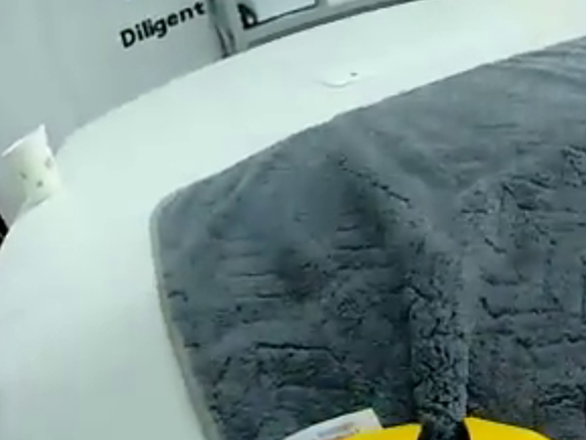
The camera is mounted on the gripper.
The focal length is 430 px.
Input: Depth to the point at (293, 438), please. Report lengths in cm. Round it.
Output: 12cm
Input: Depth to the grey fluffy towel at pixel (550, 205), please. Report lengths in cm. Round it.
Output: 18cm
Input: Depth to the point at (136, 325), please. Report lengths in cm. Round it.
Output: 22cm
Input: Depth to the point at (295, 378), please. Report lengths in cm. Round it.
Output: 15cm
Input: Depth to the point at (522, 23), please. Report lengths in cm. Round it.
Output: 56cm
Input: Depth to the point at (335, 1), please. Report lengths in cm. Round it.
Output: 230cm
